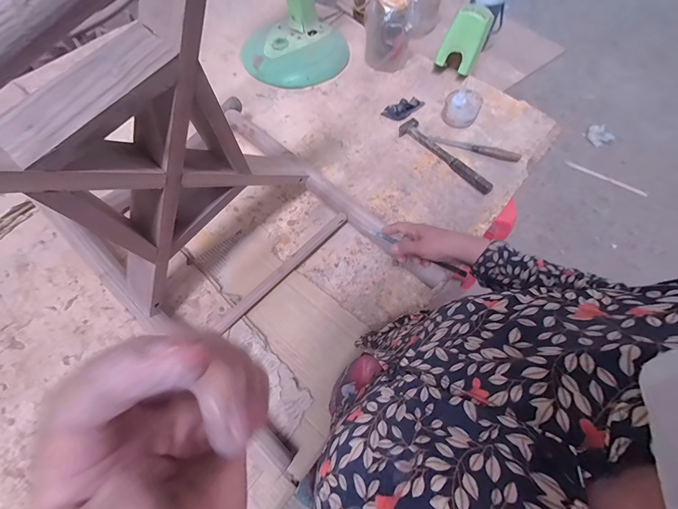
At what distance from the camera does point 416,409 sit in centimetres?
22.2

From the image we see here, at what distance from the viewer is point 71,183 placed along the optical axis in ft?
0.974

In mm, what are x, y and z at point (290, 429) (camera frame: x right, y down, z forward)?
(-77, 280, 508)

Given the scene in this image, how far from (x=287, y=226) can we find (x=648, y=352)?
59.0 centimetres

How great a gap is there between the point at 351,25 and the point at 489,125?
0.577 m

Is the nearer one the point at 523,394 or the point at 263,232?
the point at 523,394

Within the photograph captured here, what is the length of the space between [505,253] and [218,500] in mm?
441

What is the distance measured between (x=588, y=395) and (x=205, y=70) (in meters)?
1.158

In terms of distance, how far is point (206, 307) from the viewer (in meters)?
0.588

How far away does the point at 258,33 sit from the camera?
91.6 cm

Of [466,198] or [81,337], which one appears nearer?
[81,337]

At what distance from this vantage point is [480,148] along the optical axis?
782 mm

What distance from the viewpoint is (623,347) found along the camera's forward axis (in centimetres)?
18.0

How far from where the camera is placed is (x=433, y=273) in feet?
1.987

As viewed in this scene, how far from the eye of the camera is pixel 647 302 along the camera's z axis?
0.220 m

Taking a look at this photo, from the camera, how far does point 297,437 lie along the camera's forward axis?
0.505m

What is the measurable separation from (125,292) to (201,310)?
0.419 ft

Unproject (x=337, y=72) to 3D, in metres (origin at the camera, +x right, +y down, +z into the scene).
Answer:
(-0.003, -0.525, 0.919)

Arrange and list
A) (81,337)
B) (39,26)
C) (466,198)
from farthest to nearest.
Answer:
(466,198), (81,337), (39,26)

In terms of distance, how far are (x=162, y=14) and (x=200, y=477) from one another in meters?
0.373

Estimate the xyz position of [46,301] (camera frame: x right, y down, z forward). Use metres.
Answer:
(-0.551, 0.088, 0.598)

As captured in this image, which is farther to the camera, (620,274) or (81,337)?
(620,274)

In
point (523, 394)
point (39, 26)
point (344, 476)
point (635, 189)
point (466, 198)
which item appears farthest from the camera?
point (635, 189)
